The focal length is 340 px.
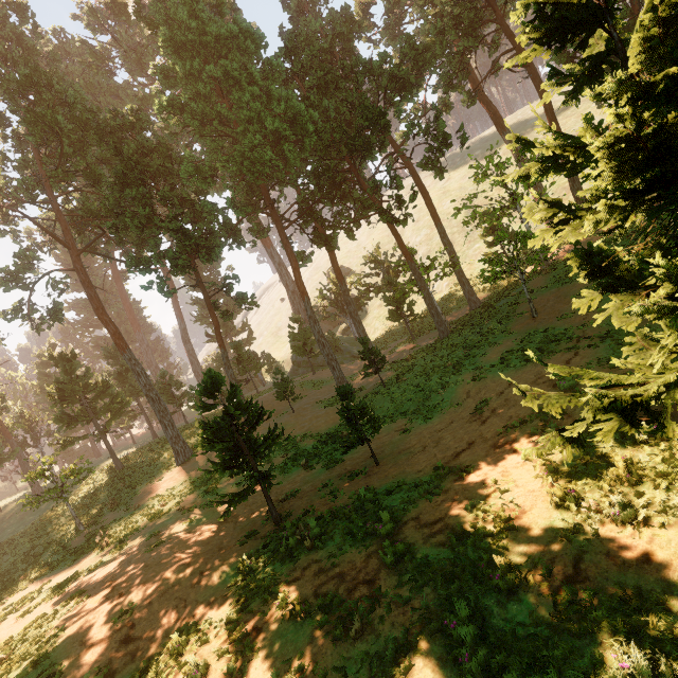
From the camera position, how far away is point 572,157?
404cm

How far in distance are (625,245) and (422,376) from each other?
14640 mm

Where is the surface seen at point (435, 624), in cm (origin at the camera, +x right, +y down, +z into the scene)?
(175, 516, 612)

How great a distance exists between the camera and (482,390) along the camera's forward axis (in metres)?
15.7

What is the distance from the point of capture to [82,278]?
24.3 metres

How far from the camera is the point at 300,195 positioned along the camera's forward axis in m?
24.5

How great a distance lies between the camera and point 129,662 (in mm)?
8789

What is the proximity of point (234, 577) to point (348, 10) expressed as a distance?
37446 mm

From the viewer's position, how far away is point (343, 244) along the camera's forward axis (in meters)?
76.8

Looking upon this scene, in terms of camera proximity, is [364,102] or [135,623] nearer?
[135,623]

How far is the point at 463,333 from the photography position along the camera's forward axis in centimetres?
2281

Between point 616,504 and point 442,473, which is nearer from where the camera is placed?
point 616,504

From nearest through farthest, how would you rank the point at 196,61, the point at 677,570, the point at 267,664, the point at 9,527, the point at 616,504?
the point at 677,570
the point at 616,504
the point at 267,664
the point at 196,61
the point at 9,527

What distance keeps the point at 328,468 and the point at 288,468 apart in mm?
3155

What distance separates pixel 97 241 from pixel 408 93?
2891 centimetres

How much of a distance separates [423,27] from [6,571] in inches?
1905

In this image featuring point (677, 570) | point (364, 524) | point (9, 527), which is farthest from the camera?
point (9, 527)

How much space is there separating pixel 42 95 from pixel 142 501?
28855 millimetres

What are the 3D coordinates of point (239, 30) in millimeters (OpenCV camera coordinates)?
(-6077, -18945, 20797)

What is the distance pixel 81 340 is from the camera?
215 feet

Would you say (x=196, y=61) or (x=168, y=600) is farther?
(x=196, y=61)

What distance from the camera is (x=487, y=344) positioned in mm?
19734

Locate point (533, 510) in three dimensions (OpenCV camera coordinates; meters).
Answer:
(4.35, 3.83, 7.59)
